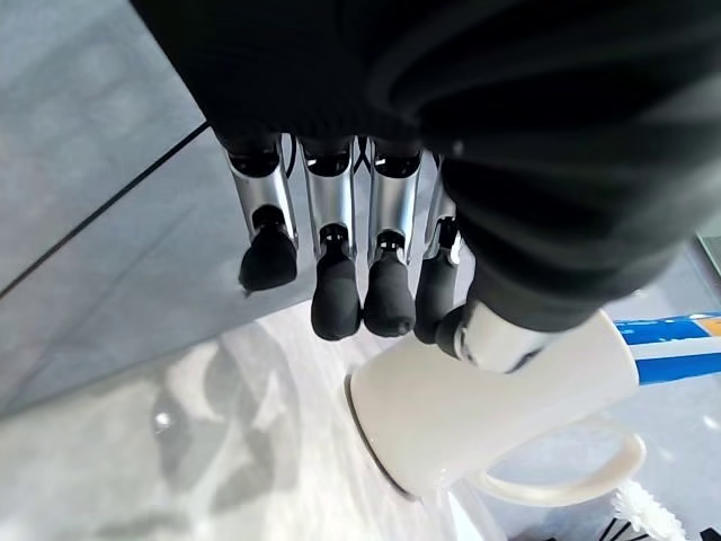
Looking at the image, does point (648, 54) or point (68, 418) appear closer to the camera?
point (648, 54)

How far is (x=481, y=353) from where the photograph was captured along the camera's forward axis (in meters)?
0.106

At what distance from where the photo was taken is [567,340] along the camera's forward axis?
171 millimetres

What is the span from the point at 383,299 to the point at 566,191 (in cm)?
8.1

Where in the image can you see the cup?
(484, 406)

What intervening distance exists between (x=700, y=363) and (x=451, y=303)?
16.0cm

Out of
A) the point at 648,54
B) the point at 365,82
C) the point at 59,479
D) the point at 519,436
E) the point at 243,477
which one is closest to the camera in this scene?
the point at 648,54

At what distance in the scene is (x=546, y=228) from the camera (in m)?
0.061

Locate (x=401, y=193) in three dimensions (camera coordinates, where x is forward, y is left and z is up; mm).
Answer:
(131, -12, 37)

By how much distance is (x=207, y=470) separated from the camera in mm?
112

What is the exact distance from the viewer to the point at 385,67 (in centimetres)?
5.2

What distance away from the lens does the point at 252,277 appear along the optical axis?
12.7cm

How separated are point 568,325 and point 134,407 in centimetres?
12.3

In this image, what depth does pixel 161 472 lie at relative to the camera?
101mm

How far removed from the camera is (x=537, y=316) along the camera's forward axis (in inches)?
3.16

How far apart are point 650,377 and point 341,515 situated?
0.577 feet

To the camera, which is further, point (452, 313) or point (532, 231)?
point (452, 313)

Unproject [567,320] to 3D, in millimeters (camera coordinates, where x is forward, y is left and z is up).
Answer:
(79, -44, -6)
